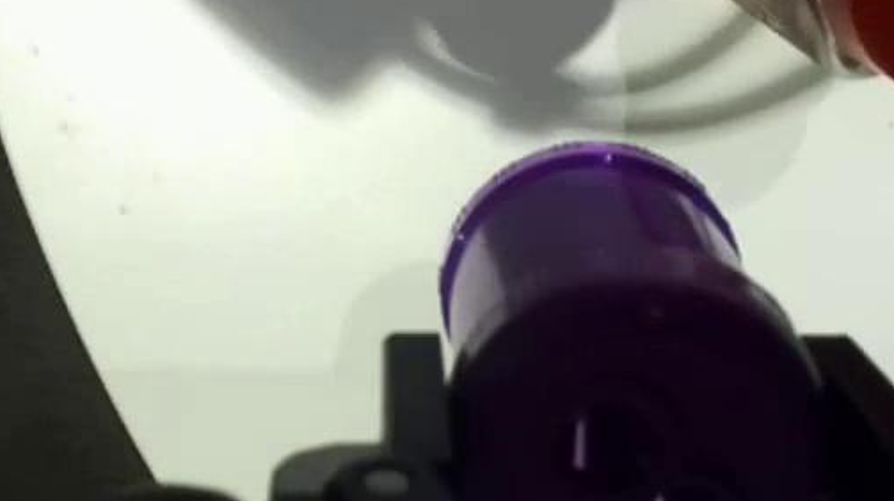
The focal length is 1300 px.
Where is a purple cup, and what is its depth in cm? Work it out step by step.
Location: (637, 386)
Edges: (449, 391), (813, 366)
Span in pixels = sqrt((813 - 449)^2 + (391 - 366)^2) = 365 px
Real span: about 4.0 cm
Distance = focal length * real span / span in pixels = 1300 * 4.0 / 365 = 14.2 cm
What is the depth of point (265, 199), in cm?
32.7
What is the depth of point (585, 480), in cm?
14.4
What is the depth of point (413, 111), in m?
0.32
